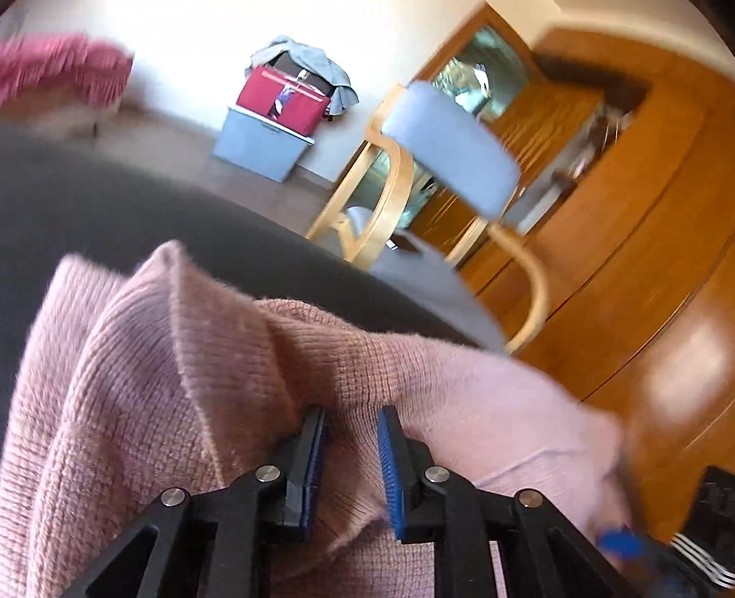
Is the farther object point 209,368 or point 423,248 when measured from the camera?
point 423,248

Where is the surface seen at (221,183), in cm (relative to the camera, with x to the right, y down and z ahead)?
(-79.3, -65.8, 151.8)

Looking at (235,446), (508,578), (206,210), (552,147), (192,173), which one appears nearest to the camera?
(508,578)

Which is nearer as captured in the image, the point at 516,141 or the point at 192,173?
the point at 192,173

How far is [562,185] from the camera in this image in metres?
1.564

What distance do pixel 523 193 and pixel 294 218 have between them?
1567 mm

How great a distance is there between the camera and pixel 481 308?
0.816m

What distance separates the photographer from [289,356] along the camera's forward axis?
11.4cm

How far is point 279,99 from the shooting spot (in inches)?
61.25

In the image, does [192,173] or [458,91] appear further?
[458,91]

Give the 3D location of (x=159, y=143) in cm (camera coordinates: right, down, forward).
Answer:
(-124.4, -100.0, 143.7)

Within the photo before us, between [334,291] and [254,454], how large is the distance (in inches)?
6.91

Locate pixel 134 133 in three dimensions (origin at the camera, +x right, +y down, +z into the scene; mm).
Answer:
(-1402, -1076, 1336)

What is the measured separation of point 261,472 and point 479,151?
0.962 m

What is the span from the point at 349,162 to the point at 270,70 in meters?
1.050

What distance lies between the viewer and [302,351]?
11.8 centimetres

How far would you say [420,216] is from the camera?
9.741 feet

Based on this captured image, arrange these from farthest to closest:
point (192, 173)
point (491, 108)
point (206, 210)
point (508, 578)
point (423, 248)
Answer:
point (491, 108)
point (192, 173)
point (423, 248)
point (206, 210)
point (508, 578)

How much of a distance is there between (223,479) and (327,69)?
6.547 feet

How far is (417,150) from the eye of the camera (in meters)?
0.771

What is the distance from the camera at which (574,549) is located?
0.135 ft

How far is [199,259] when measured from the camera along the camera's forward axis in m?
0.186

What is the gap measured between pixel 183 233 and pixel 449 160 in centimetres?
79.5
